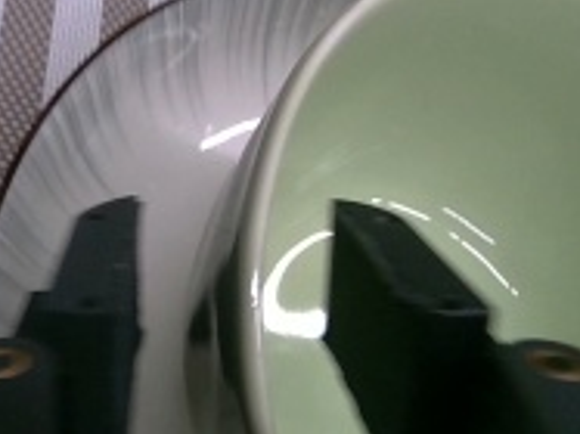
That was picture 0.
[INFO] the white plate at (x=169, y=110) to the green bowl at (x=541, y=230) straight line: 8 centimeters.
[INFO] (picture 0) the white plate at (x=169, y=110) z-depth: 14 centimeters.
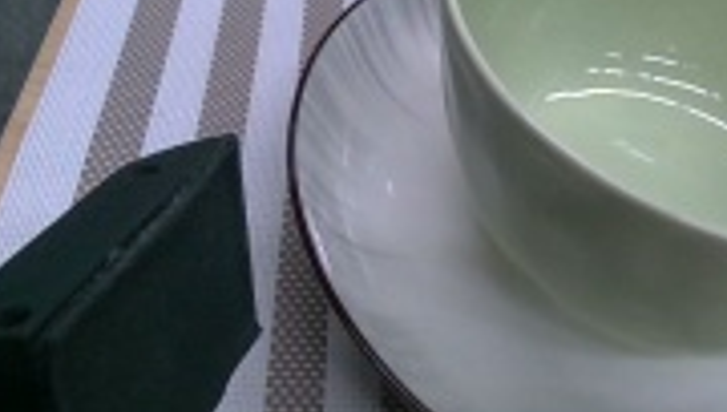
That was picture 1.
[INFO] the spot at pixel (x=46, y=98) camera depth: 23 centimeters.
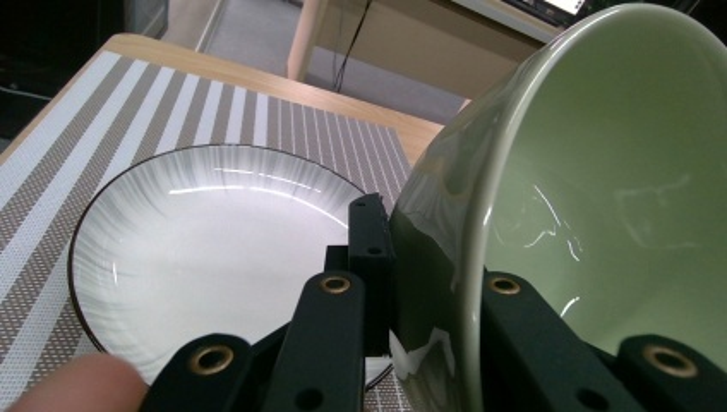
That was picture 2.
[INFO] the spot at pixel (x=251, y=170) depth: 26 centimeters.
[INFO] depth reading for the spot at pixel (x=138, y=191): 21 centimeters.
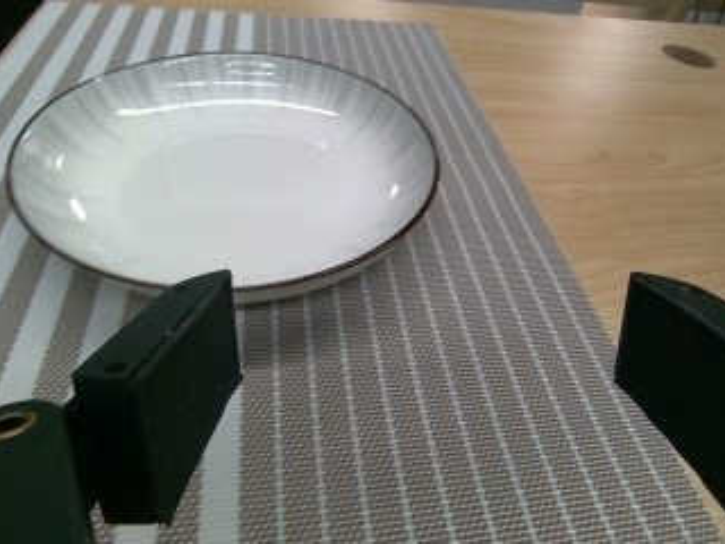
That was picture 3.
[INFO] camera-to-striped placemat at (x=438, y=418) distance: 17 centimeters.
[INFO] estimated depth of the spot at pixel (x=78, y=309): 19 centimeters.
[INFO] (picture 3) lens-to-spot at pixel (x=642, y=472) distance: 17 centimeters.
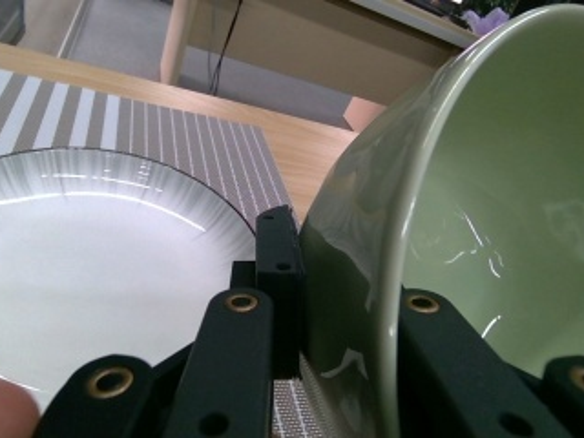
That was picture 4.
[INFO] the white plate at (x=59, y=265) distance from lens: 21 centimeters.
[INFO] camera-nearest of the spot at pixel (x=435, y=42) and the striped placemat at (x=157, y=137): The striped placemat at (x=157, y=137).
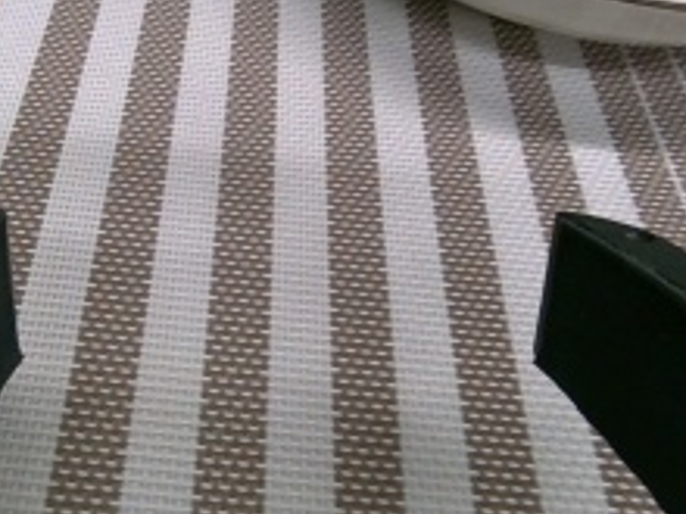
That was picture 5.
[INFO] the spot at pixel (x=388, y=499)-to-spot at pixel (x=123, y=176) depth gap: 2 centimeters.
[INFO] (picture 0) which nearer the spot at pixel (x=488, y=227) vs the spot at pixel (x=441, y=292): The spot at pixel (x=441, y=292).
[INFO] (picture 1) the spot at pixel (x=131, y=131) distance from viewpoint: 23 centimeters.
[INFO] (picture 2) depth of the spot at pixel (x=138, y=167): 21 centimeters.
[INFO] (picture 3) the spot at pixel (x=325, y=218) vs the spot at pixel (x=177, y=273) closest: The spot at pixel (x=177, y=273).
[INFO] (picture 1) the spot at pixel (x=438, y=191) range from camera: 21 centimeters.
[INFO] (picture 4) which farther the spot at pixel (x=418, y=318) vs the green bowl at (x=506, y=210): The green bowl at (x=506, y=210).
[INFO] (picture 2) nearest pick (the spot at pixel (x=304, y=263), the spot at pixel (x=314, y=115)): The spot at pixel (x=304, y=263).
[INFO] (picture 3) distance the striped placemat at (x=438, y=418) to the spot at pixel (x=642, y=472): 7 centimeters.
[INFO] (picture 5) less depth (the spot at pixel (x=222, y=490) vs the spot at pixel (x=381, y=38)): The spot at pixel (x=222, y=490).
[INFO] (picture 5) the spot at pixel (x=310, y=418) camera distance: 12 centimeters.
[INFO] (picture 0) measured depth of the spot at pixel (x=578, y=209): 15 centimeters.
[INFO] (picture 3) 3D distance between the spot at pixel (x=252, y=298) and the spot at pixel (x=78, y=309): 7 centimeters.
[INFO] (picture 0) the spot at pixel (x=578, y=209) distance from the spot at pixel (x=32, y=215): 11 centimeters.
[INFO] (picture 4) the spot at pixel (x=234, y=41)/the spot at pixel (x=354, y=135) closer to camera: The spot at pixel (x=354, y=135).
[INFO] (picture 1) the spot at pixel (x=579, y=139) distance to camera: 22 centimeters.
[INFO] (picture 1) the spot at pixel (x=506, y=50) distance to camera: 20 centimeters.
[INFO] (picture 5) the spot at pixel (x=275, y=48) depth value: 16 centimeters.
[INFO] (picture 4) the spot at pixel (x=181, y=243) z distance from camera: 26 centimeters.
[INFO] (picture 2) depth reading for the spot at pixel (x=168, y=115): 30 centimeters.
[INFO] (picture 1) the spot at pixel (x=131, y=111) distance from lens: 23 centimeters.
